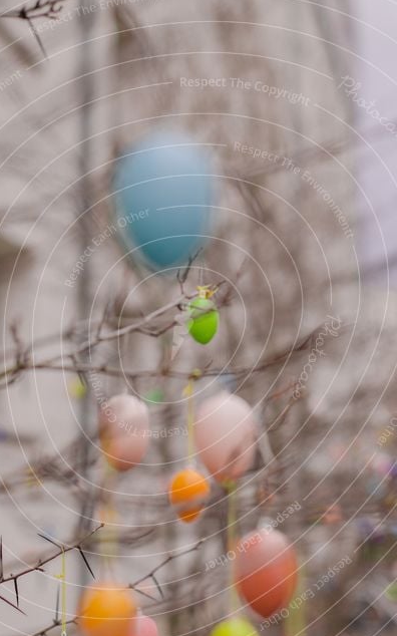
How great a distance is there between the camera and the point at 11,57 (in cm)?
87

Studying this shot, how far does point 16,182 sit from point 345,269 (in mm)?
342

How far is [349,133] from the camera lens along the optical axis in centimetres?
90

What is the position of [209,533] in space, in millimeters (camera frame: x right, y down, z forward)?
(11, 216, 867)

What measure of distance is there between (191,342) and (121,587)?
250 millimetres

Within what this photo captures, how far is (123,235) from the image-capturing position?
0.85m

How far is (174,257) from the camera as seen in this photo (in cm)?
83

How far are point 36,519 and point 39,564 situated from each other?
0.21 feet

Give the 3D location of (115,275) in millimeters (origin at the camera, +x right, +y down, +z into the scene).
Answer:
(-83, -43, 877)

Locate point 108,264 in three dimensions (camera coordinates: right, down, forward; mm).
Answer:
(-90, -54, 878)

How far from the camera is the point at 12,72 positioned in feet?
2.87

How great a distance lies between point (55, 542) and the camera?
83 cm

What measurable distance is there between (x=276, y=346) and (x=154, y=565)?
25 centimetres

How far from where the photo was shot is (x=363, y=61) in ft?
2.93

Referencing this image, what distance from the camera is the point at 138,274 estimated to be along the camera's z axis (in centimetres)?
88

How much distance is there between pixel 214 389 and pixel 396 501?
217 mm

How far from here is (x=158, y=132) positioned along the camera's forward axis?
88cm

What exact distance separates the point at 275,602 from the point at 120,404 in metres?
0.24
